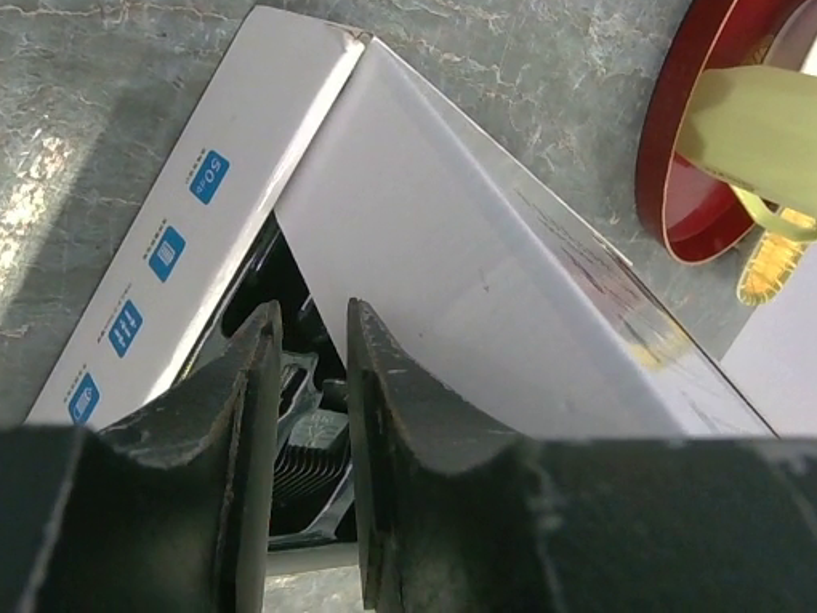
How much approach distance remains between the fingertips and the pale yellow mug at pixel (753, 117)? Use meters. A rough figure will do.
0.22

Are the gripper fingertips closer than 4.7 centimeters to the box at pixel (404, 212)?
yes

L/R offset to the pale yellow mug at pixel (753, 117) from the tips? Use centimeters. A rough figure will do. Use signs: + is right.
+27

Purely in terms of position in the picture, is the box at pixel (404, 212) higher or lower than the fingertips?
higher

